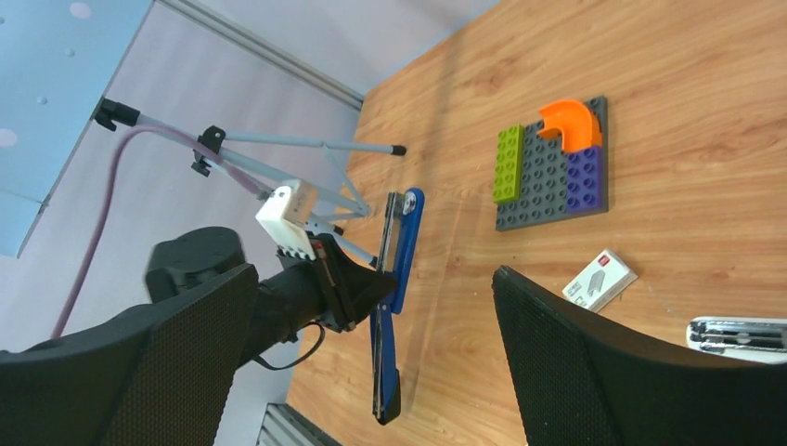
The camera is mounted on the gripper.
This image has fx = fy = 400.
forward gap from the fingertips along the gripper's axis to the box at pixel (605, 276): 101 mm
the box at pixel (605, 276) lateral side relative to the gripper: right
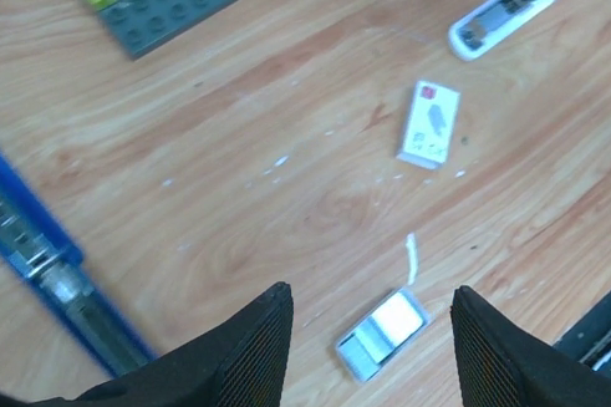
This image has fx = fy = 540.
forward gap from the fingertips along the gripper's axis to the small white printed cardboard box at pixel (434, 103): 218 mm
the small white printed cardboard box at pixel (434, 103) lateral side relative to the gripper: right
